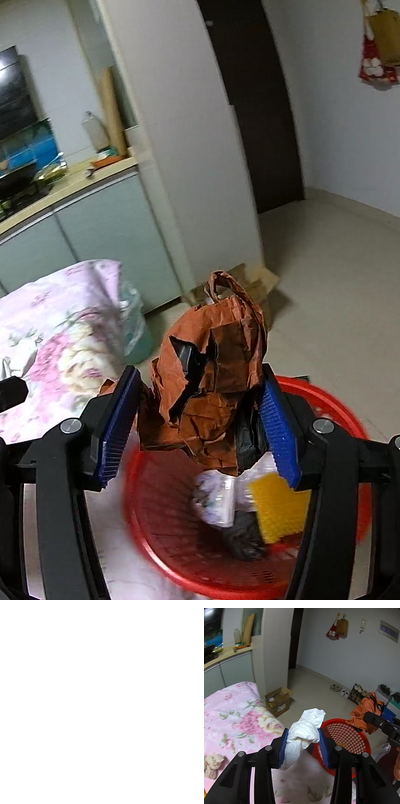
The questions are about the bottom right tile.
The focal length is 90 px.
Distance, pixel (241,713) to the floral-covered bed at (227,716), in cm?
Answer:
5.5 cm
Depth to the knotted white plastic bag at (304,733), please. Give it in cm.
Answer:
9.9 cm
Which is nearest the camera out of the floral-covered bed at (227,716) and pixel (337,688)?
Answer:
the floral-covered bed at (227,716)
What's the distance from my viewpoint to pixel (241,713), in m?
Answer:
0.249 m
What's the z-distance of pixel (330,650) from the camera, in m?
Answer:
1.570 m
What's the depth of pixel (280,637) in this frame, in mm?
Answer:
690 mm
